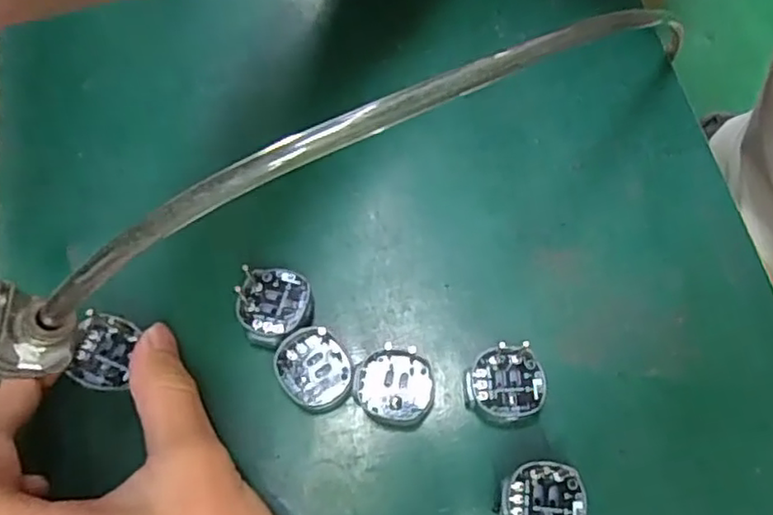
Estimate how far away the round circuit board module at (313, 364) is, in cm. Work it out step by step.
Edge pixels: (314, 326), (314, 413)
Actual span ≈ 3.1 cm
Apparent span = 413 - 326 = 87 px
Focal length ≈ 660 px
Distance from the camera = focal length · actual span / apparent span = 660 · 3.1 / 87 = 23.5 cm
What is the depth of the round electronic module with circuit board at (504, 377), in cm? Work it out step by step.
Edge pixels: (462, 382), (546, 382)
Actual span ≈ 3.0 cm
Apparent span = 546 - 462 = 84 px
Distance from the camera = focal length · actual span / apparent span = 660 · 3.0 / 84 = 23.6 cm
